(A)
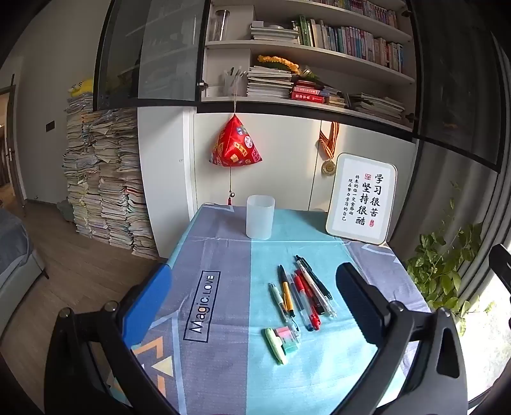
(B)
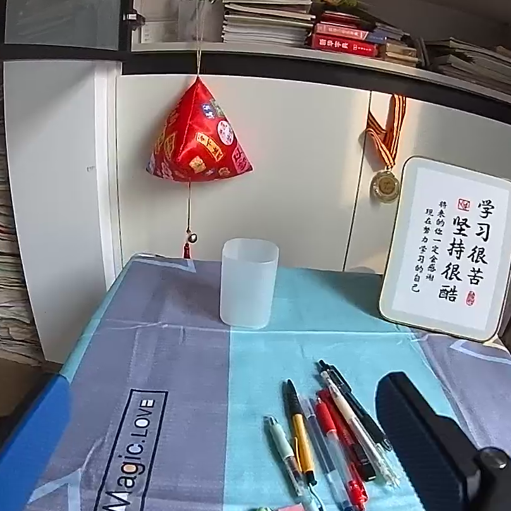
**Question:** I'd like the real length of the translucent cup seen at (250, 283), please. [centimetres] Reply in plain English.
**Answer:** A ruler laid along the translucent cup seen at (250, 283) would read about 11.6 cm.

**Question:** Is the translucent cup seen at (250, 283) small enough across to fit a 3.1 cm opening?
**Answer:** No.

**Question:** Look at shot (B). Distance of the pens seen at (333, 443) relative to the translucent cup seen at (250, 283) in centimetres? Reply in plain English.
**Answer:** distance from the translucent cup seen at (250, 283) to the pens seen at (333, 443) is roughly 21.0 cm

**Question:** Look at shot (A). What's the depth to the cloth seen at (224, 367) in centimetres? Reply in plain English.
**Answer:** The distance from the camera to the cloth seen at (224, 367) comes out to 20.6 cm.

